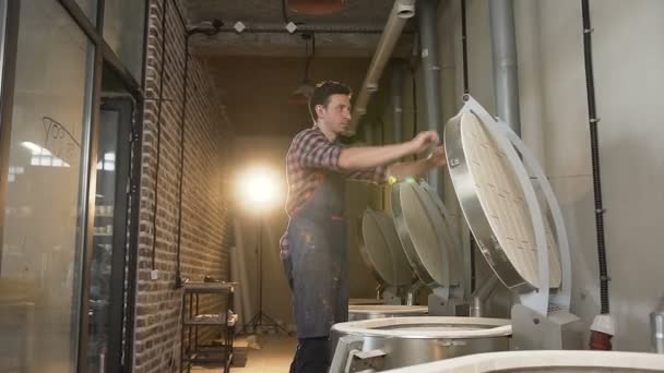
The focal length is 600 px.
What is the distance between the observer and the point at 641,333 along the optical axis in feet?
6.23

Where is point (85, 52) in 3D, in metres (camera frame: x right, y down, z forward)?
(-1.23, -0.67, 2.98)

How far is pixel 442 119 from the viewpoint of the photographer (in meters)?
4.32

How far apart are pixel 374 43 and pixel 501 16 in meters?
2.92

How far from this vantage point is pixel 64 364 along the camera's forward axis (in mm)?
2797

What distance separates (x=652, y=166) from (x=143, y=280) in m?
3.13

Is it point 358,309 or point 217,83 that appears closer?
point 358,309

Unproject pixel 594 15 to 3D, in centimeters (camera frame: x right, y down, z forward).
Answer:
(95, -62, 215)

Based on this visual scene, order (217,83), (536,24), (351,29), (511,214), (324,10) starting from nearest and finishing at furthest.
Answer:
(511,214)
(536,24)
(324,10)
(351,29)
(217,83)

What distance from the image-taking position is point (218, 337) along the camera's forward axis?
770cm

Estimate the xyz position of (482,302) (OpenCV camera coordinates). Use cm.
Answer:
(66, 51, 261)

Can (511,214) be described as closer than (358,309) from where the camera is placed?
Yes

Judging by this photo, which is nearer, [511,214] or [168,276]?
[511,214]

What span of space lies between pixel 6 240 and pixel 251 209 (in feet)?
23.9

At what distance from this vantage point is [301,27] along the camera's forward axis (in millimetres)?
5598

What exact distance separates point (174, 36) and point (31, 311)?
9.84ft

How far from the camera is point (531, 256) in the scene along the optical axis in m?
1.70

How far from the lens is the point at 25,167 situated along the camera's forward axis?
2.31 metres

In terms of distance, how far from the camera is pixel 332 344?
6.30ft

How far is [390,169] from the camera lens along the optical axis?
8.57ft

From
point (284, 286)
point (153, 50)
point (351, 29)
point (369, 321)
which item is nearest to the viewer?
point (369, 321)

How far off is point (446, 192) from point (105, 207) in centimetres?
231

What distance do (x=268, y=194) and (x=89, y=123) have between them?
6.46m
